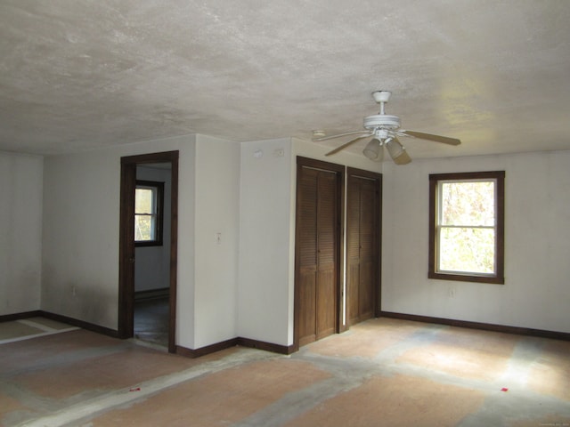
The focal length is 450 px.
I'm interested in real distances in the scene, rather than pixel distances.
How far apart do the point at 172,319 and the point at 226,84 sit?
2.85m

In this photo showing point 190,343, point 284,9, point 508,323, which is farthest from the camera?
point 508,323

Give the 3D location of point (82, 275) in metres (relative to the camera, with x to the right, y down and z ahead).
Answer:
(-2.67, 0.81, 5.96)

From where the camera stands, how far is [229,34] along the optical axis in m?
2.18

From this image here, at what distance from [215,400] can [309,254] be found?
6.96ft

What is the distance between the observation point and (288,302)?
4.87 metres

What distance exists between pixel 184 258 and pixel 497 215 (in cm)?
404

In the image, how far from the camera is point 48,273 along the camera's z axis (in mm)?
6504

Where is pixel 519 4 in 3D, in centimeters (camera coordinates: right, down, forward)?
(96, -85, 185)

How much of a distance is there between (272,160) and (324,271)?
1541 mm

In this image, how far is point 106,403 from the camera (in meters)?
3.51

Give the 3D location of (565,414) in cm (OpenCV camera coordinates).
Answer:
(212, 152, 342)

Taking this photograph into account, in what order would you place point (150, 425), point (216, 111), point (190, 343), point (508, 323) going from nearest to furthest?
point (150, 425) < point (216, 111) < point (190, 343) < point (508, 323)

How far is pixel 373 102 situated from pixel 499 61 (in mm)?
1010

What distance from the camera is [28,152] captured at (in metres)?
6.26

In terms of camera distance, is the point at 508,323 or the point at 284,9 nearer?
the point at 284,9

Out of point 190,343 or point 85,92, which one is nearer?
point 85,92

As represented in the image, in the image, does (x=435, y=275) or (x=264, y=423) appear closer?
(x=264, y=423)

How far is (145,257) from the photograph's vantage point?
314 inches

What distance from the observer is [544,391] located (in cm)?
390

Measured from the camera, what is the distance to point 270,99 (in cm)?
332

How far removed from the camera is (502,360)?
15.6ft

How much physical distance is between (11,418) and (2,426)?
112mm
